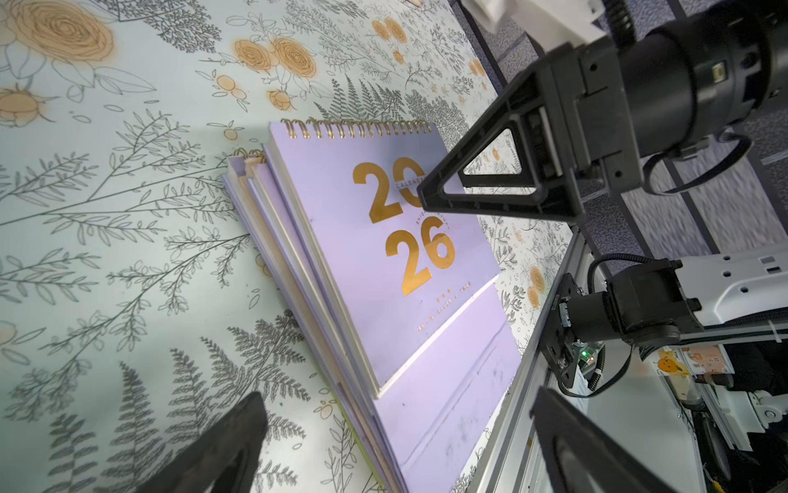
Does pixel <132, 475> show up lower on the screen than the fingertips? Yes.
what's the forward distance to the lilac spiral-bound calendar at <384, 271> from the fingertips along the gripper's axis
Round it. Around 0.07m forward.
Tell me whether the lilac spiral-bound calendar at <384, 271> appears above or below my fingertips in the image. The lilac spiral-bound calendar at <384, 271> appears above the fingertips in the image.
